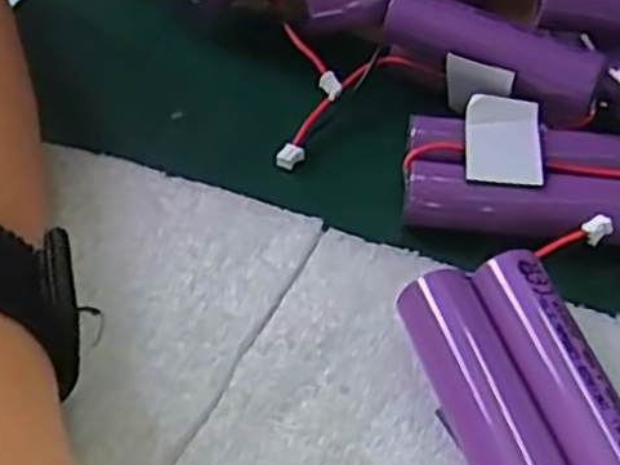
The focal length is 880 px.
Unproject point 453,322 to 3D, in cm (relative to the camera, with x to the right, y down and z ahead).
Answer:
(3.2, 2.0, 19.7)

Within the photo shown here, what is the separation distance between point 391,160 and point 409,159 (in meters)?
0.018

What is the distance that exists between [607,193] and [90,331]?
0.465 ft

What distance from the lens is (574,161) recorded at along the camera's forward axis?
0.804 feet

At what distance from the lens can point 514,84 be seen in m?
0.253

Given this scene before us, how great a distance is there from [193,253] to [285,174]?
0.047m

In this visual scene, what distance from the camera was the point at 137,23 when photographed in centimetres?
30.8

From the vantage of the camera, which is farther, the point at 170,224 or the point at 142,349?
the point at 170,224

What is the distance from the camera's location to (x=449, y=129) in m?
0.250

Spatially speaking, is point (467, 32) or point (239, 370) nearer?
point (239, 370)

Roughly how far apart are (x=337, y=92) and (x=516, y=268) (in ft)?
0.319

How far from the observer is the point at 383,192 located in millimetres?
254

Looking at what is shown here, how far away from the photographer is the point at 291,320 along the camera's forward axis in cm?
21.4

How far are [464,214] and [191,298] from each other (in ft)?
0.253

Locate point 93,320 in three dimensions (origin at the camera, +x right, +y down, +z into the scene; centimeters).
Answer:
(-4.3, 1.8, 18.1)

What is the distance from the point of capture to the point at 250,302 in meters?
0.218

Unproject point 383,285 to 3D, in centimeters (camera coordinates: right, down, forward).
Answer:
(1.8, 1.3, 22.1)

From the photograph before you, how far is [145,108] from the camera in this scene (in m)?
0.280

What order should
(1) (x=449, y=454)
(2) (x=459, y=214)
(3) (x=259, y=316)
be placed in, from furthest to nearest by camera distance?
(2) (x=459, y=214)
(3) (x=259, y=316)
(1) (x=449, y=454)

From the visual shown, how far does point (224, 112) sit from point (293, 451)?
0.394 feet

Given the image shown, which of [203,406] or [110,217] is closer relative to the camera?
[203,406]

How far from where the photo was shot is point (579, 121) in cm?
25.4

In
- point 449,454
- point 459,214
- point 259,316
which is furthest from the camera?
point 459,214
